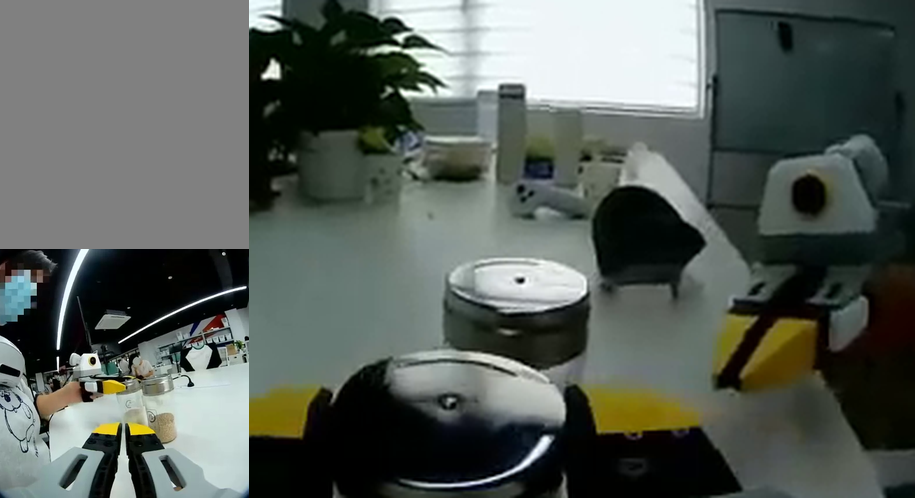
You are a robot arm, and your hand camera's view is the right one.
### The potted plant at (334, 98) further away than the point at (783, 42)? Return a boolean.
False

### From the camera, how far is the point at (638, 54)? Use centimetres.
Roughly 223.0 cm.

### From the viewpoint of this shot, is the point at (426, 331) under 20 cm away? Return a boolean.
False

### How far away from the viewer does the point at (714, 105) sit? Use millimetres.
Roughly 2046 mm.

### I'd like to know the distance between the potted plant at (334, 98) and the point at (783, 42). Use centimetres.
Roughly 191.7 cm.

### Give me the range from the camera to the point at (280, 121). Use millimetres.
Roughly 711 mm.

